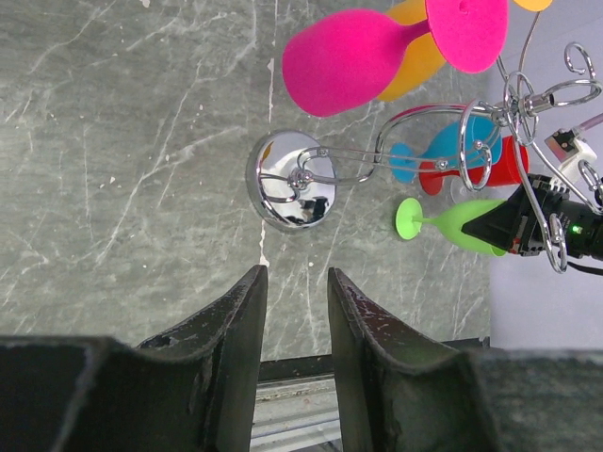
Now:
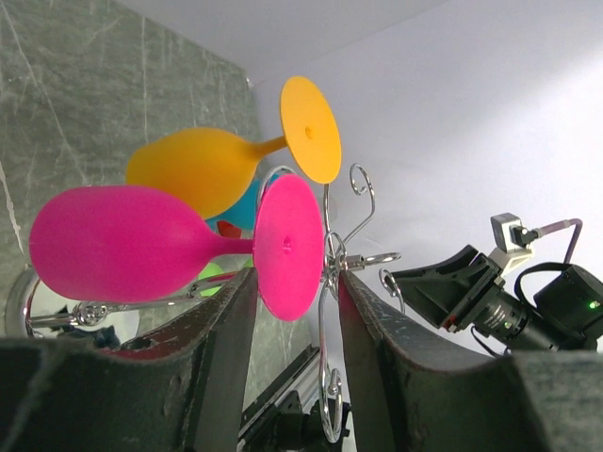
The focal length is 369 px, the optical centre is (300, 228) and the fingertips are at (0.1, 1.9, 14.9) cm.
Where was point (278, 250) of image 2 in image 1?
[455, 15]
